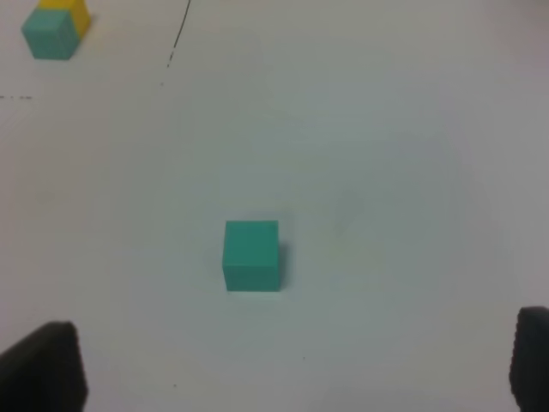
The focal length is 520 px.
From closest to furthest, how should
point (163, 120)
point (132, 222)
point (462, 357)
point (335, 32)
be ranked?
point (462, 357), point (132, 222), point (163, 120), point (335, 32)

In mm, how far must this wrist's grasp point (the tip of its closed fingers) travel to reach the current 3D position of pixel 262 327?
264

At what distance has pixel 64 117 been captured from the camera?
515mm

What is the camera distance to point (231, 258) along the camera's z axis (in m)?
0.376

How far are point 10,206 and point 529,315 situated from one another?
433 mm

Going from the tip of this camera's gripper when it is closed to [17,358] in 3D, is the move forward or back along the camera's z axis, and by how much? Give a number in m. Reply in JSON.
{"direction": "back", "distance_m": 0.022}

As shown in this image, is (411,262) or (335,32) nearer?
(411,262)

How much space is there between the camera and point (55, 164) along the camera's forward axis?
18.71 inches

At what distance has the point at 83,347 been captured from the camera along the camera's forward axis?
1.204 feet

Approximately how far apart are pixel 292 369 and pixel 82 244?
195 mm

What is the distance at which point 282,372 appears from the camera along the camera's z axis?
357mm

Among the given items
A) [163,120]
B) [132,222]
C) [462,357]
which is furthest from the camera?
[163,120]

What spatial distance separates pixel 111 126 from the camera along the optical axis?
50.7 cm

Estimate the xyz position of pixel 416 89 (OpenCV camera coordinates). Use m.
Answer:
(0.146, -0.122, 0.548)

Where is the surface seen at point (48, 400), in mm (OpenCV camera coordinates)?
(-45, 38, 104)

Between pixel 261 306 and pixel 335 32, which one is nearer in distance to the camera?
pixel 261 306

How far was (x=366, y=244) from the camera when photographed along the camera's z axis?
42.4 centimetres

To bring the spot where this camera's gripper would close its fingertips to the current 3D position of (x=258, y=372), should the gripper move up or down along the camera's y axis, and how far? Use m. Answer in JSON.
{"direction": "down", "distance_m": 0.083}

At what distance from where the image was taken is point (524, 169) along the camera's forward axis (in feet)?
1.565

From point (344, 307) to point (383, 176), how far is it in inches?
5.50

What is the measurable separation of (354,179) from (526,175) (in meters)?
0.154

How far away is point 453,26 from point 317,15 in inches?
6.30

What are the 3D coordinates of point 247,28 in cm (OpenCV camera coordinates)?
(-3.4, -20.8, 61.4)

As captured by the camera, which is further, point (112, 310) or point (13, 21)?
point (13, 21)

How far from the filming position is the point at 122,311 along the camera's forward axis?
1.261ft

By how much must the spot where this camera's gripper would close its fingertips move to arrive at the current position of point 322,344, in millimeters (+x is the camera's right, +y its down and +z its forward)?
(30, 67, 250)

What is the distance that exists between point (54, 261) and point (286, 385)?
0.671 feet
